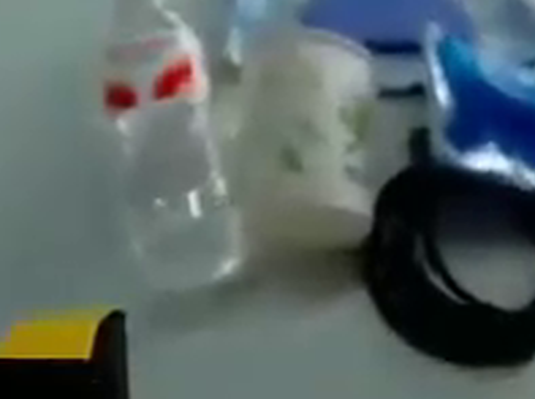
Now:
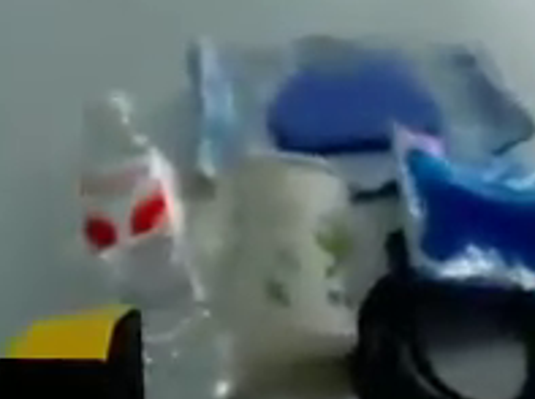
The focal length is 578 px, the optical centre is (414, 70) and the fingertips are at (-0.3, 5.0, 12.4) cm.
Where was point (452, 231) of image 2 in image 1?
[477, 125]
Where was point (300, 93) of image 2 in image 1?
out of view
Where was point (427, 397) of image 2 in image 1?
[439, 295]
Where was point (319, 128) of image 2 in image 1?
[349, 27]
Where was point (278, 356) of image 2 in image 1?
[289, 238]
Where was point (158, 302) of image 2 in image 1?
[173, 170]
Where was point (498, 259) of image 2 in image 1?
[520, 160]
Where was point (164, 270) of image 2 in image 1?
[182, 139]
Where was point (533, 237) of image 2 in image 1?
out of view
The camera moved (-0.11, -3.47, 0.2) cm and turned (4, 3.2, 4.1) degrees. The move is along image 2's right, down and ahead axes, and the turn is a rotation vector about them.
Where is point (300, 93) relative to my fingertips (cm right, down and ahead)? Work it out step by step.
Match in image 1: out of view, so can't triangulate
Estimated depth ≈ 36.9 cm
Right of the camera = (x - centre x) × depth / focal length = (300 - 414) × 36.9 / 578 = -7.3 cm
Down from the camera = (y - centre y) × depth / focal length = (93 - 70) × 36.9 / 578 = 1.5 cm
Offset = (right, down, depth) - fingertips = (-7.3, 1.5, 36.9) - (-0.3, 5.0, 12.4) = (-7.0, -3.5, 24.5) cm
Is that point where the fingertips would close? no
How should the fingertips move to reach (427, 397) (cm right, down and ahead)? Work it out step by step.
Match in image 1: (439, 295)
Lens distortion: too large to triangulate
Estimated depth ≈ 23.5 cm
Right of the camera ≈ 0.6 cm
Down from the camera ≈ 15.0 cm
Offset = (right, down, depth) - fingertips = (0.6, 15.0, 23.5) - (-0.3, 5.0, 12.4) = (0.9, 10.0, 11.1) cm
Is that point where the fingertips would close? no
